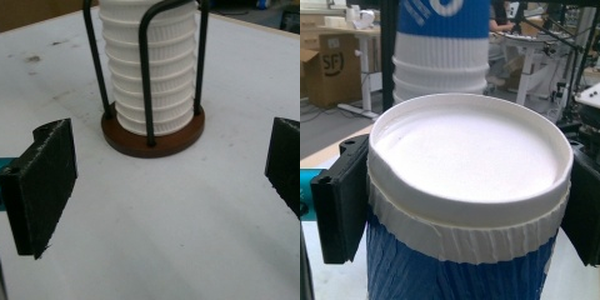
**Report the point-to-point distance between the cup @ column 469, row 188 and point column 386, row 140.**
3.1 centimetres

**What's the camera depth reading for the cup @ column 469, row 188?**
7.0 centimetres

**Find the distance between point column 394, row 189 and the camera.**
6.8 centimetres

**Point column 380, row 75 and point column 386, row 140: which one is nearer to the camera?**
Point column 386, row 140

